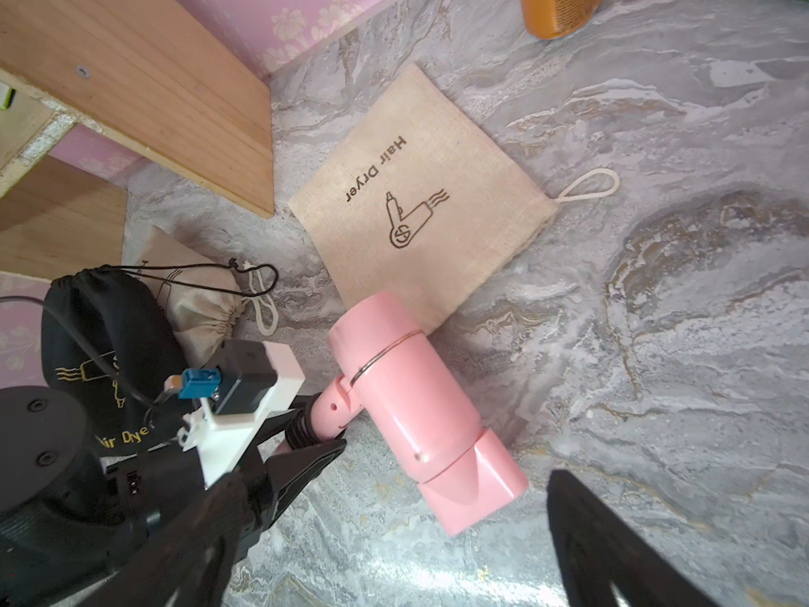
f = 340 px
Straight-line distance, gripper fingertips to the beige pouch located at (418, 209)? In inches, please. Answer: About 11.4 inches
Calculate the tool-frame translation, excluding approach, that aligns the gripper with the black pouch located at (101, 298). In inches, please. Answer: Left by 12.2 inches; down by 2.9 inches
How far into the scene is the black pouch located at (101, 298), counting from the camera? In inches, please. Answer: About 14.3 inches
